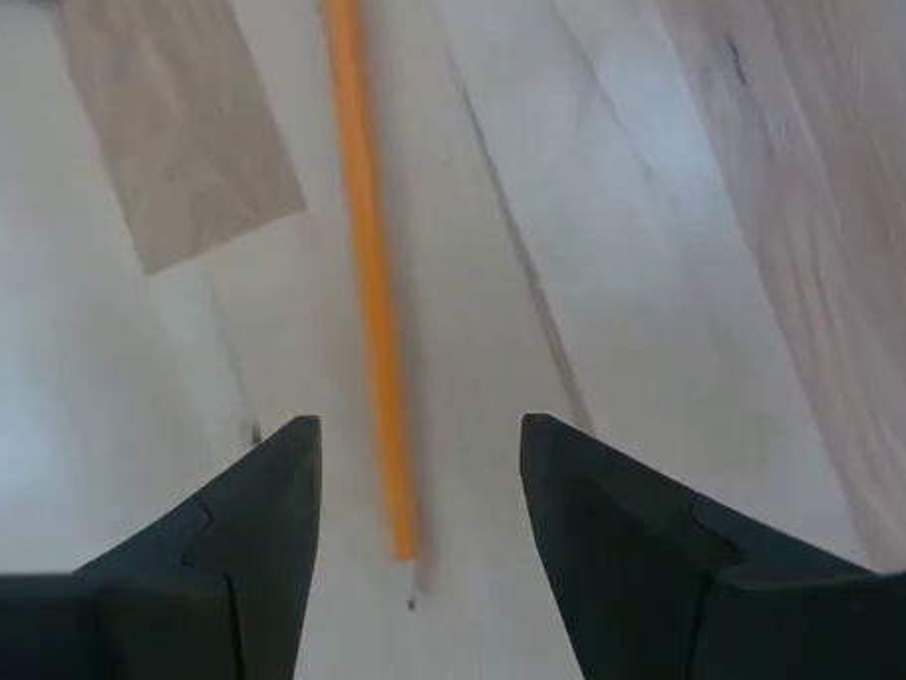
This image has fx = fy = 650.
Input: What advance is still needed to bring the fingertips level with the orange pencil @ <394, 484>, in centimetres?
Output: 3.4 cm
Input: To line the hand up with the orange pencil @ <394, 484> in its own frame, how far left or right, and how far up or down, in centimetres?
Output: 0.2 cm to the left, 3.2 cm down
